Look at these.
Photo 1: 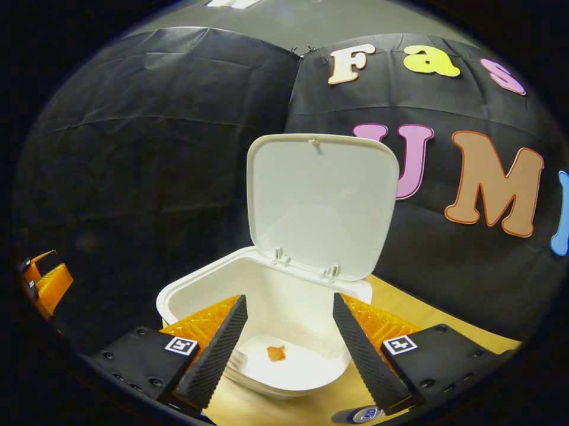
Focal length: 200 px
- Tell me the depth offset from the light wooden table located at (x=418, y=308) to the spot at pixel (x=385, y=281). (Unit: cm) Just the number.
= 16.8
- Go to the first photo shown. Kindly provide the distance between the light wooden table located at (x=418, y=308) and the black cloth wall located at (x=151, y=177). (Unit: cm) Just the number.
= 105.5
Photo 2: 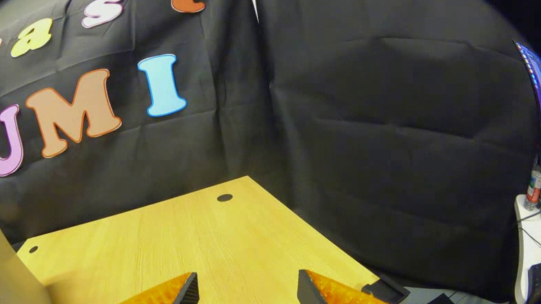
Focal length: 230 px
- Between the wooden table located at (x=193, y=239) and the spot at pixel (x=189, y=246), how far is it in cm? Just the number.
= 3.3
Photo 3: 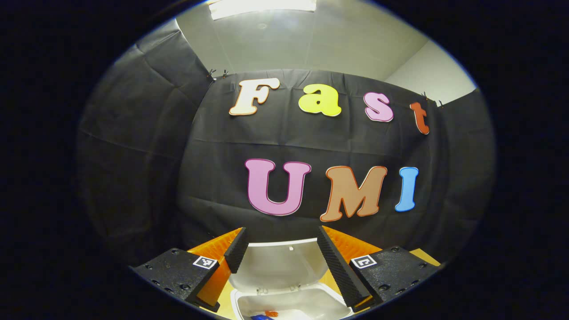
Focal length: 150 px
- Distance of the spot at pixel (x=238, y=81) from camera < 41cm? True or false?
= false
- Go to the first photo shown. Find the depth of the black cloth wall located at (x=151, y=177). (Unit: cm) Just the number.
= 62.0
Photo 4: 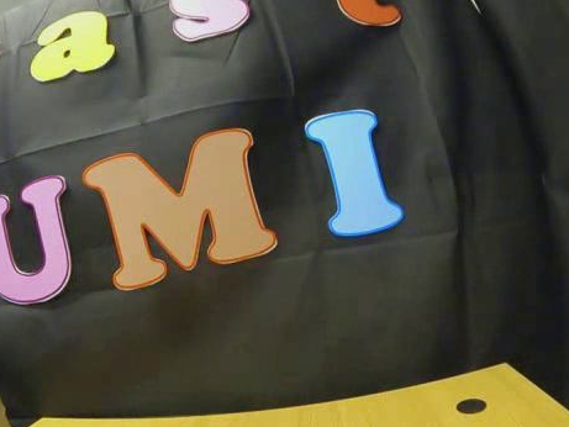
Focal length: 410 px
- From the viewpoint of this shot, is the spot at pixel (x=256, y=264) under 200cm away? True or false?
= true
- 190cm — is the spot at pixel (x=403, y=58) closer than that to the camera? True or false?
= true
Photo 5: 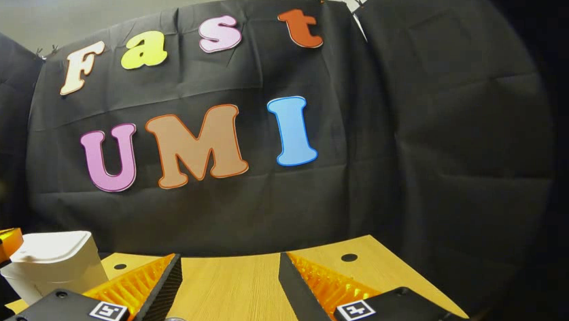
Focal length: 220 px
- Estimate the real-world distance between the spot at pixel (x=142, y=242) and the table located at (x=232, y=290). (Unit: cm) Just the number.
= 47.7
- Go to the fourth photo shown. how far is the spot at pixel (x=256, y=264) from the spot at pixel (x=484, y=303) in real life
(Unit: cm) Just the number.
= 51.5
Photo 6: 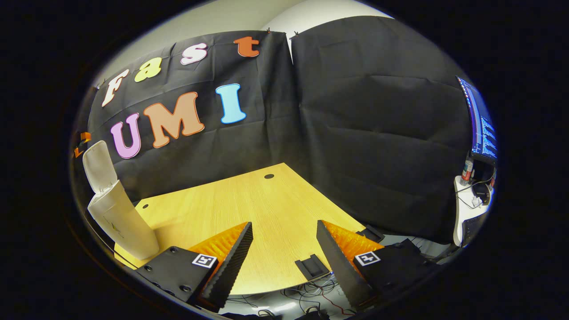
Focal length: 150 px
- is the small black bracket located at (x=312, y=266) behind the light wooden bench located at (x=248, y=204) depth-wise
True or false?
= false
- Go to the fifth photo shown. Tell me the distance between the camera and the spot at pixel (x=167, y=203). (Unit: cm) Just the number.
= 73.6
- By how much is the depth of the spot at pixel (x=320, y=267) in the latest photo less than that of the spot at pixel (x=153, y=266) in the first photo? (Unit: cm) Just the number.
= 40.5
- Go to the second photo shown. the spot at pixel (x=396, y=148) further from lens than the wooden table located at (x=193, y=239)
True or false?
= true
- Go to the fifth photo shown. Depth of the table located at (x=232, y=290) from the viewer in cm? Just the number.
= 51.7
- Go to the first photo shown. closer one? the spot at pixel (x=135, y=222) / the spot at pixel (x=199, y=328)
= spot at pixel (x=199, y=328)
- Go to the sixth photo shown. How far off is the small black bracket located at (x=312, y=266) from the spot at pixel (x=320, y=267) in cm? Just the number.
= 2.0
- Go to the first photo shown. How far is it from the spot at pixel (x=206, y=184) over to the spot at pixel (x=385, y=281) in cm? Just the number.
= 81.6
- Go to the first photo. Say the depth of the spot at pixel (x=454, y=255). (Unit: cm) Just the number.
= 40.4
